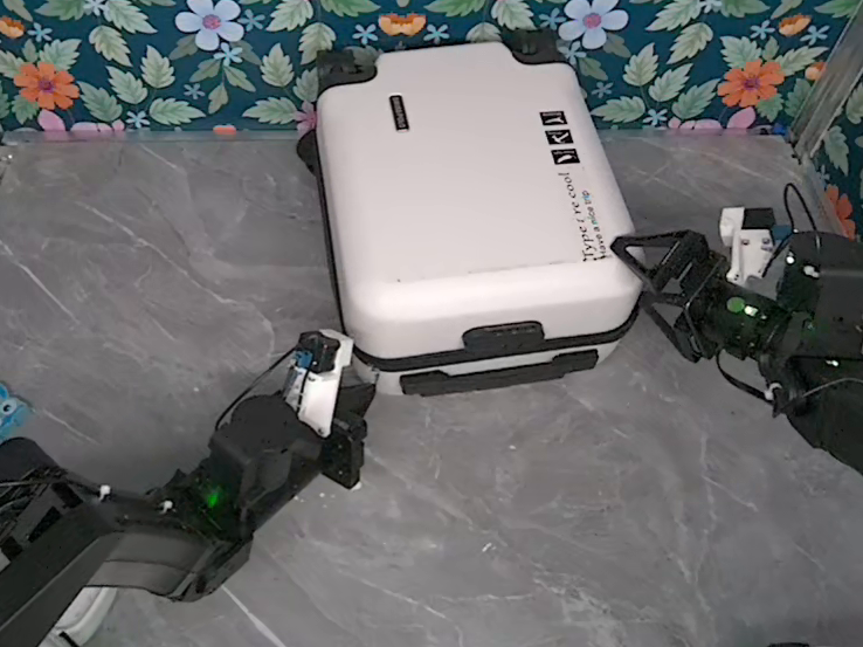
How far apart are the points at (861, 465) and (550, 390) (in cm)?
39.7
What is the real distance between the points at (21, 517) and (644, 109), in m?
1.00
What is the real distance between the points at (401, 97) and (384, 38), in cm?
20.6
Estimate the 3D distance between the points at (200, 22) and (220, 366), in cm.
44.3
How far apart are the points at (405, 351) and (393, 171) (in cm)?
19.2
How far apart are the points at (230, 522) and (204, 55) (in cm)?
65.6
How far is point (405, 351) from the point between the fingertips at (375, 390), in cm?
5.3
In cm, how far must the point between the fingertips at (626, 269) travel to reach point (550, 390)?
18.2
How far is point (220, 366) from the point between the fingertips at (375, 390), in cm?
21.3
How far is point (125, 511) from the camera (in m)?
0.56
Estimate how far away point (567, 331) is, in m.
0.87
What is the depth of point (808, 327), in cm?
68.7
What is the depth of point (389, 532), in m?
0.88
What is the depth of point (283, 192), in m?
1.17
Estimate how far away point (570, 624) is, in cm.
82.1
